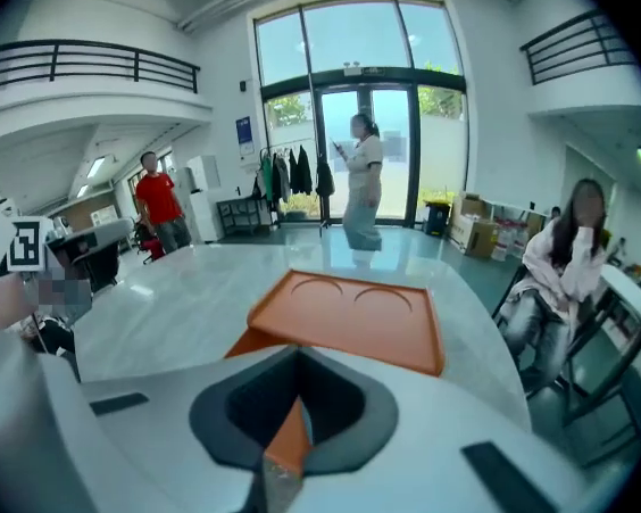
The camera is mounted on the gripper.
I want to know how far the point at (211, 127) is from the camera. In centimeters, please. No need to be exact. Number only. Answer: 239
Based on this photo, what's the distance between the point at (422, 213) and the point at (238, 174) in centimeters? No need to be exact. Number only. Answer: 334
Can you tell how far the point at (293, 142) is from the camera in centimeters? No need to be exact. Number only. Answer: 245
